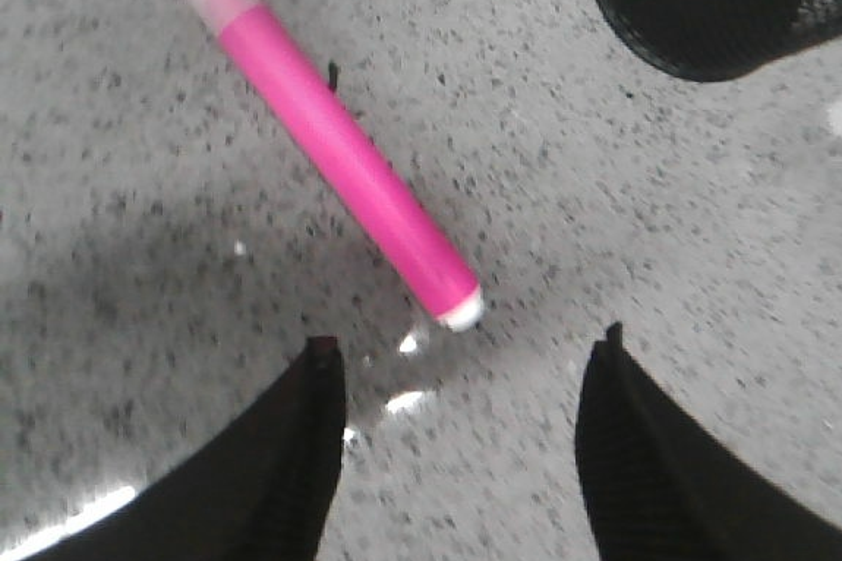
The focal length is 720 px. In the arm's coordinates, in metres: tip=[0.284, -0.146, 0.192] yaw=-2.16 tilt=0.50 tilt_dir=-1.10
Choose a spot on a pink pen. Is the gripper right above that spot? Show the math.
Pink pen: at (255, 40)
Going straight down, the gripper lands at: (378, 324)
Error right in the image: about -0.036 m
Error up in the image: about 0.073 m
Image right, in the arm's axes = (cos(yaw), sin(yaw)) = (cos(-2.16), sin(-2.16)) = (-0.556, -0.831)
Image up, in the arm's axes = (-sin(yaw), cos(yaw)) = (0.831, -0.556)
Move = error right * image right + error up * image up = -0.036 * (-0.556, -0.831) + 0.073 * (0.831, -0.556) = (0.081, -0.011) m
New position = tip + move = (0.284, -0.146) + (0.081, -0.011) = (0.365, -0.157) m
Distance to move = sqrt(0.081^2 + (-0.011)^2) = 0.082 m
Lined up (within 0.02 m)? 0.082 >= 0.02, so no
